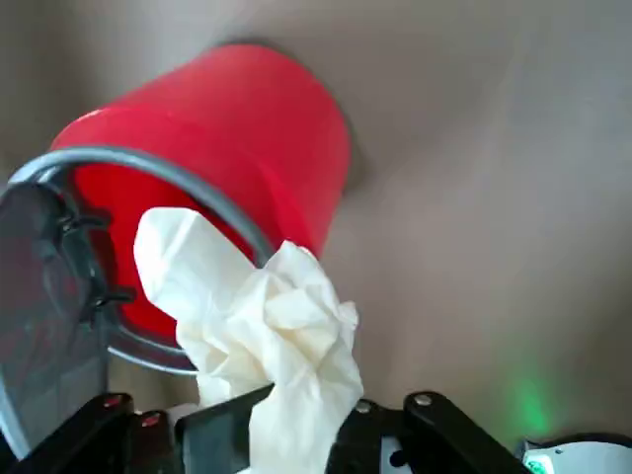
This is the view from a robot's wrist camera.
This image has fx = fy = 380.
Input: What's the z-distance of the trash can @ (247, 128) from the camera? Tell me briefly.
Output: Somewhere near 0.215 metres.
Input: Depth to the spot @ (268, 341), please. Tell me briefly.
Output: The spot @ (268, 341) sits about 0.119 metres away.
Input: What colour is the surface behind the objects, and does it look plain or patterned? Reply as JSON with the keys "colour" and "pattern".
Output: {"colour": "beige", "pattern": "plain"}
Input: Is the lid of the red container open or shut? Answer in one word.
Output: Open
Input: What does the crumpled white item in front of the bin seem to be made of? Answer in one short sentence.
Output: It seems to be made of thin paper, like a tissue or napkin.
